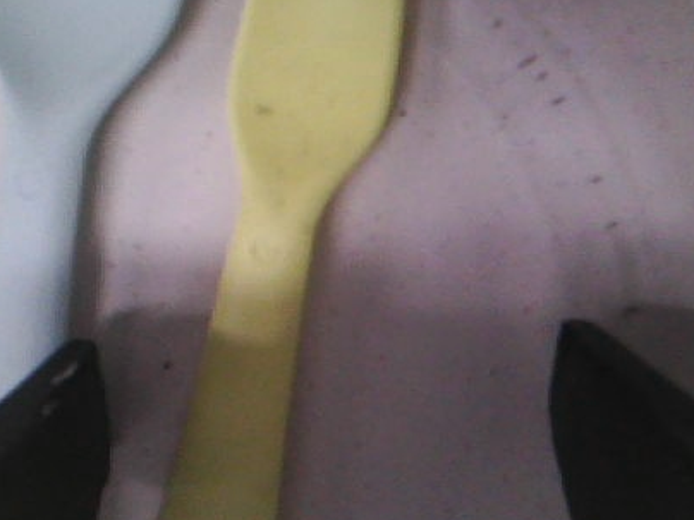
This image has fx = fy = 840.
is the cream plate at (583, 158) more right than the gripper fingers
(yes/no)

yes

Give the end-effector-frame move to the yellow fork, all three parts. (Unit: cm) Roughly is fine.

left 0 centimeters, then up 4 centimeters, then forward 3 centimeters

